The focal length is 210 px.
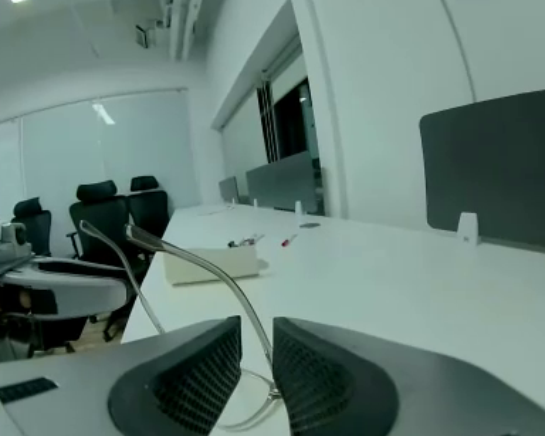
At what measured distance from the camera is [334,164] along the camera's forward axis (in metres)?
0.790

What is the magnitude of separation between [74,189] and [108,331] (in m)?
1.897

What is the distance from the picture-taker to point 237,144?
228.3cm

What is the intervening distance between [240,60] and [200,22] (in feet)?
6.302

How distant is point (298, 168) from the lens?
0.882 metres

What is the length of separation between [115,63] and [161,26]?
0.783 meters

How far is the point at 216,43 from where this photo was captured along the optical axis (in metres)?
1.935

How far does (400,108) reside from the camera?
20.68 inches

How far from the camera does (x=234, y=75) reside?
1.559 m

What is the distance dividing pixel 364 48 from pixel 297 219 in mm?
650

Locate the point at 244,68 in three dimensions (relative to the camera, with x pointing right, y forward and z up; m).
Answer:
(-0.191, 1.388, 1.109)

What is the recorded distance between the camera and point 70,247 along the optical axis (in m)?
2.060

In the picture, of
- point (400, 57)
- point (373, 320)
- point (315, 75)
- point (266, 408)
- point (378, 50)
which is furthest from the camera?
point (315, 75)

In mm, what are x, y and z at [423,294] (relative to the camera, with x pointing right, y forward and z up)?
(193, 239, -98)

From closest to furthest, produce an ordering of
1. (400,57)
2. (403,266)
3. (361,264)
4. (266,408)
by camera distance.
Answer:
(266,408), (403,266), (361,264), (400,57)

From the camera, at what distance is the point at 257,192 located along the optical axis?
1413 mm

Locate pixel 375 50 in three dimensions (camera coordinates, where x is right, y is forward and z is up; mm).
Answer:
(328, 531, 512)

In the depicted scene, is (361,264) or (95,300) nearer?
(95,300)

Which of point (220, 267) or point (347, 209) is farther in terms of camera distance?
point (347, 209)

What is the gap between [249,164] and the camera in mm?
2082

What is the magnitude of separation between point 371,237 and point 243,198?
1.945 m

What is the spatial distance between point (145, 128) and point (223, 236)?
2.496 m

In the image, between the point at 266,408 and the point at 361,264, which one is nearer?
the point at 266,408
